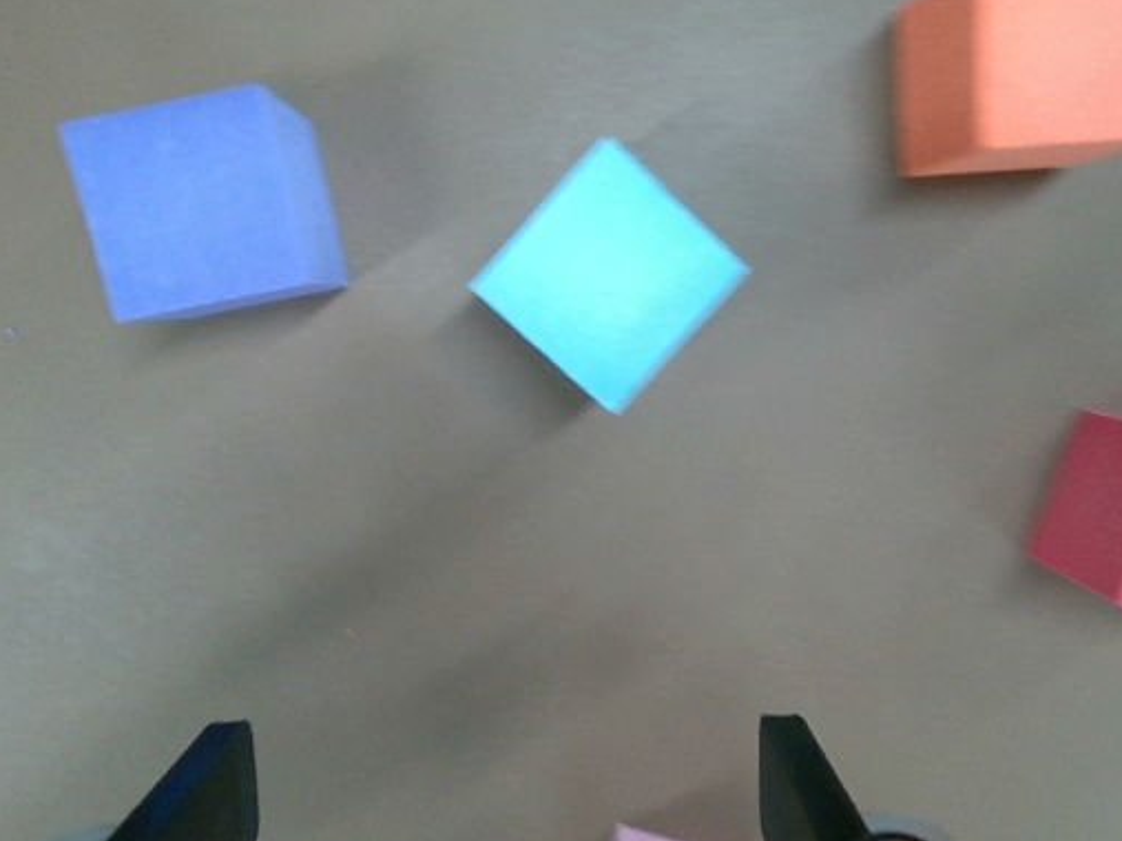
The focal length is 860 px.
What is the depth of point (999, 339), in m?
0.32
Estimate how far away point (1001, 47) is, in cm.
25.1
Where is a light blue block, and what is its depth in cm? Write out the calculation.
Pixel: (611, 273)
Opposite edges: (543, 351), (677, 202)
Apparent span = √((677 - 543)² + (351 - 202)²) = 200 px
Physical span ≈ 6.1 cm
Depth = focal length · physical span / apparent span = 860 · 6.1 / 200 = 26.2 cm
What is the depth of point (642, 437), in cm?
32.6
